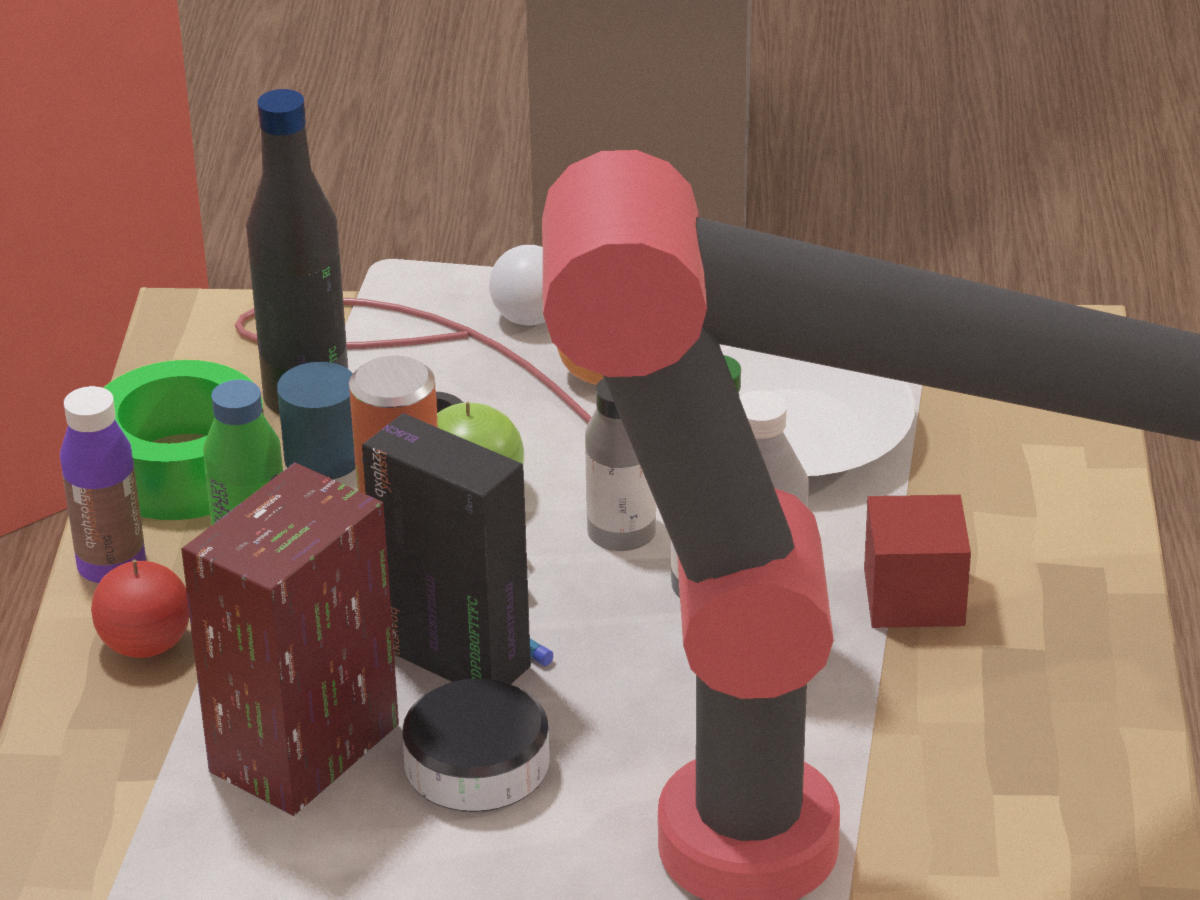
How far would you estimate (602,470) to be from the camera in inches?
75.16

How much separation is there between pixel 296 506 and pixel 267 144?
340mm

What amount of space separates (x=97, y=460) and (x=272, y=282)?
198 millimetres

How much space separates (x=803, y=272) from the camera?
1.52 meters

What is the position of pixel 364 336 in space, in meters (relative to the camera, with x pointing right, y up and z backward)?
(-0.166, 0.080, -2.142)

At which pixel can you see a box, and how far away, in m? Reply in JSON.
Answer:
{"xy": [292, 636], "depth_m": 1.683}

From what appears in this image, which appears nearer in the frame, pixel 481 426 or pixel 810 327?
pixel 810 327

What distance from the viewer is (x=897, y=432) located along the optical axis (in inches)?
78.95

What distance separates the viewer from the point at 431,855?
172.4 centimetres

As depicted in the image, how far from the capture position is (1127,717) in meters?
1.81

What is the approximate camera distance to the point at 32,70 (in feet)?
9.87

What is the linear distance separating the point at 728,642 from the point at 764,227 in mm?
2211

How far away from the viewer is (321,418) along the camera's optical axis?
1.98 m

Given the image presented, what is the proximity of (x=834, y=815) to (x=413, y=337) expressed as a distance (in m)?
0.59

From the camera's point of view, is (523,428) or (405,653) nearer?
(405,653)

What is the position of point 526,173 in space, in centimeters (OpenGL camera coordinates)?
(-9.4, 35.2, -386.2)

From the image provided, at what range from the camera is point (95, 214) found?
314.3 cm

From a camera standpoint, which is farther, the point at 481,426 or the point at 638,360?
the point at 481,426
